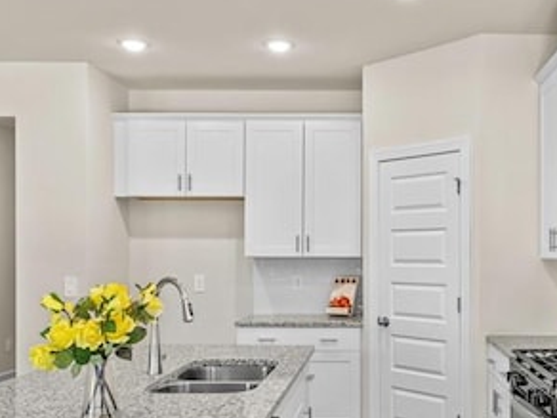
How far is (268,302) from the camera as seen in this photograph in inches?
224

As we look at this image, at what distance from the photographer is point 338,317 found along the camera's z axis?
523 centimetres

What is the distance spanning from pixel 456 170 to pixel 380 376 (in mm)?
1488

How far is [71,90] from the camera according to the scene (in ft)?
17.3

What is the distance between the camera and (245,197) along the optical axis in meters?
5.47

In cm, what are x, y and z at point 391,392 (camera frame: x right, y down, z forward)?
(75, 122, 464)

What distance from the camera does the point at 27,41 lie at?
4750 millimetres

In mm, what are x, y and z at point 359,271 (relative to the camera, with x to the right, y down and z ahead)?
(636, 491, 5533)

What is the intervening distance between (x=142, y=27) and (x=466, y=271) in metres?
2.37

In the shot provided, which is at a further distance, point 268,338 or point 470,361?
point 268,338

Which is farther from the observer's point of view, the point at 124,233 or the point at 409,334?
the point at 124,233

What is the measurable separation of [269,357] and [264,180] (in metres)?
2.35

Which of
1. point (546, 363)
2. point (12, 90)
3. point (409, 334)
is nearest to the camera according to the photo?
point (546, 363)

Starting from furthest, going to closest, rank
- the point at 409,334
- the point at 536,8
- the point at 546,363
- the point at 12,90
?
the point at 12,90 > the point at 409,334 > the point at 536,8 > the point at 546,363

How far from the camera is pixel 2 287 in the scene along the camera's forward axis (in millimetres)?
7509

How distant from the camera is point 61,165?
5.25 meters

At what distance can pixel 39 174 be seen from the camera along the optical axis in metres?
5.28

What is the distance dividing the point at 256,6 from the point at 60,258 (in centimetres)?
237

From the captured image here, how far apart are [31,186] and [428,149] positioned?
9.04 ft

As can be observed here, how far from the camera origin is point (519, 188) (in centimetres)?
412

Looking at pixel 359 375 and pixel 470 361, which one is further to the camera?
pixel 359 375

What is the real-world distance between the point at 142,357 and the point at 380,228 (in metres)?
1.99

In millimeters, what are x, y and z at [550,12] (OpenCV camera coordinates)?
(1458, -1059, 3729)
